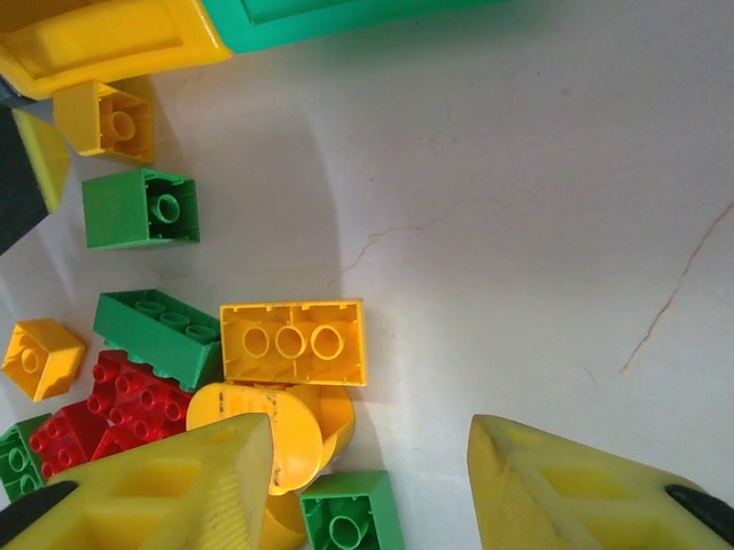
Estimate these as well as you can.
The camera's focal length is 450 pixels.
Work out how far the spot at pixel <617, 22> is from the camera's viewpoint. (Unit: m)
0.152 m.
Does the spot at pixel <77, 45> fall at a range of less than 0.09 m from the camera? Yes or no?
No.
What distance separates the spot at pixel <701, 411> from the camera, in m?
0.146 m.
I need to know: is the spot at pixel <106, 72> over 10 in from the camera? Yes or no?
No.
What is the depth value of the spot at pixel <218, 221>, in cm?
21.6 cm.
